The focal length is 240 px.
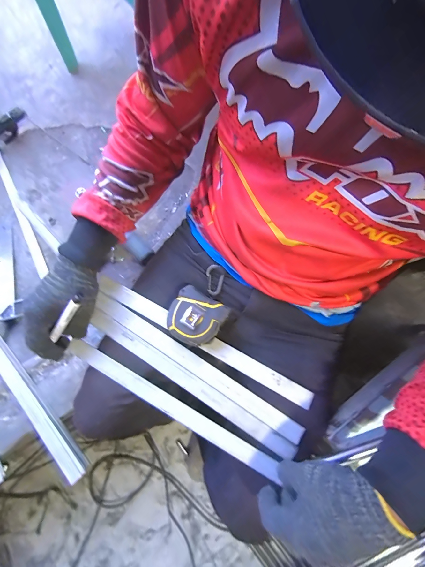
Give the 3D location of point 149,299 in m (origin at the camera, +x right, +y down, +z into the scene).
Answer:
(-0.104, 0.026, 0.404)

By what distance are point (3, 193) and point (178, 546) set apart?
1.209 meters

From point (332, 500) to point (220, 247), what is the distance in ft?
1.021

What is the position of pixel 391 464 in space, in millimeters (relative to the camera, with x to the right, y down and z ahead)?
(208, 210, 283)

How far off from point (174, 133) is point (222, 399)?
37.2 centimetres

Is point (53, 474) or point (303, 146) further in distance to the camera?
point (53, 474)

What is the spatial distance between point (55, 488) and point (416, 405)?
1052mm

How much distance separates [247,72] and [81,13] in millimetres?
1229

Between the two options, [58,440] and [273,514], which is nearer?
[273,514]

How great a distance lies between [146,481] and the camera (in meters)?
0.794

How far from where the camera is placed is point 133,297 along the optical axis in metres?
0.400

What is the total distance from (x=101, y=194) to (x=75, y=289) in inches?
5.28

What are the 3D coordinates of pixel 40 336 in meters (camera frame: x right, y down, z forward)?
(-0.228, 0.070, 0.322)

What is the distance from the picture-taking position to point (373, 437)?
0.332m

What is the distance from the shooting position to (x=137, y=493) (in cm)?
78.4

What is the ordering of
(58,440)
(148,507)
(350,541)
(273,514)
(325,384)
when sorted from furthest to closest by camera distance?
(148,507), (58,440), (325,384), (273,514), (350,541)

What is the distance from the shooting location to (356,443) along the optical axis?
334 mm

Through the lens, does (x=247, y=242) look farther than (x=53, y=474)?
No

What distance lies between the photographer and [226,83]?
8.56 inches

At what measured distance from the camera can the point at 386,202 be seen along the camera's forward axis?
0.205 metres

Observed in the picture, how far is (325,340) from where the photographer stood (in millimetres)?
375

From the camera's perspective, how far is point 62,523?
2.542 ft

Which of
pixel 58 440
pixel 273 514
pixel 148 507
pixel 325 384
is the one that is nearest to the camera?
pixel 273 514
